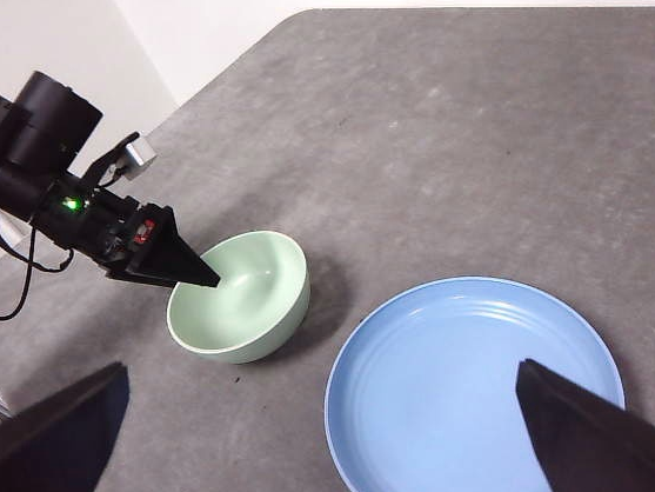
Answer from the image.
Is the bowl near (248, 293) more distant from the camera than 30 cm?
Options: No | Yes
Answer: Yes
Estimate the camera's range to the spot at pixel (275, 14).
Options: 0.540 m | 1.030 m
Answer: 1.030 m
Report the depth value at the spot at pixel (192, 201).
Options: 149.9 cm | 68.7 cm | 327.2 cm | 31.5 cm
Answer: 68.7 cm
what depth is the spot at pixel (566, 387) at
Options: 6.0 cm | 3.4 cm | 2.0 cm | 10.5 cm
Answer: 10.5 cm
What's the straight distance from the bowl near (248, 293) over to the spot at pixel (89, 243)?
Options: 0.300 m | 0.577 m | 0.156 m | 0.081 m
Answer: 0.156 m
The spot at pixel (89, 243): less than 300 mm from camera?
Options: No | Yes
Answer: No
